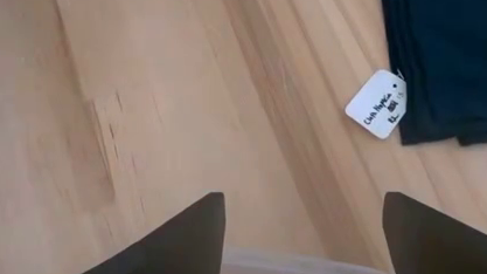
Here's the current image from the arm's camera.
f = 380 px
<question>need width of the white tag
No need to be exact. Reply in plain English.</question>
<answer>34 mm or so.</answer>
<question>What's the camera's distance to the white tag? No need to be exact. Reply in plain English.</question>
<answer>The camera is 268 mm from the white tag.</answer>
